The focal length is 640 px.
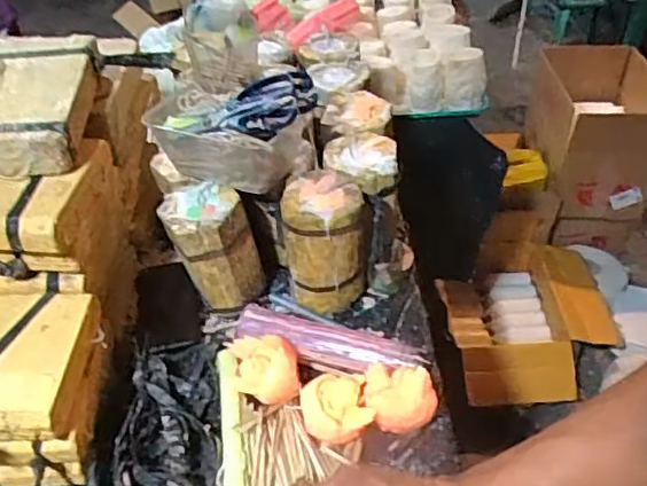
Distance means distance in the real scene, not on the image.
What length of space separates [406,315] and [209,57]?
0.401 meters

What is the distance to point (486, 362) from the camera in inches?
55.43

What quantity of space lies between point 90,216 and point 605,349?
129.2 cm

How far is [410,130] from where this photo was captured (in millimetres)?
1148

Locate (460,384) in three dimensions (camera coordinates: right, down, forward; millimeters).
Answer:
(297, 307, 1391)

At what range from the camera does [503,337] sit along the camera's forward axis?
60.84 inches

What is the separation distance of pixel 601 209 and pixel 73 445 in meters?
1.464

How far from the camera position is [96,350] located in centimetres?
65.6

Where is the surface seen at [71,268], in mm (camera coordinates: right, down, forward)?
(-260, 27, 663)

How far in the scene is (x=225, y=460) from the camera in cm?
63.9

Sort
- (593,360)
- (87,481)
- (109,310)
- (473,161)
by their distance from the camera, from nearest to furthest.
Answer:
(87,481)
(109,310)
(473,161)
(593,360)

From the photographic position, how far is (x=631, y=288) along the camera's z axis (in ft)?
5.385

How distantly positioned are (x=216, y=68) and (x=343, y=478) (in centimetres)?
55.8

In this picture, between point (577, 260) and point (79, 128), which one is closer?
point (79, 128)

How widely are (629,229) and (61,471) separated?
1573mm

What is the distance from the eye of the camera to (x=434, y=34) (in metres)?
1.182

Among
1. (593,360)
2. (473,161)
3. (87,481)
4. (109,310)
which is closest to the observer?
(87,481)

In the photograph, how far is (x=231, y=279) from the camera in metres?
0.745

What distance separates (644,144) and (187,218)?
130.9cm

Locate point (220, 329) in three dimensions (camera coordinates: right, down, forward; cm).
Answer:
(-12.5, 10.5, 78.0)

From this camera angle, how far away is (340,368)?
0.717 m

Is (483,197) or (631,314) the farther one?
(631,314)
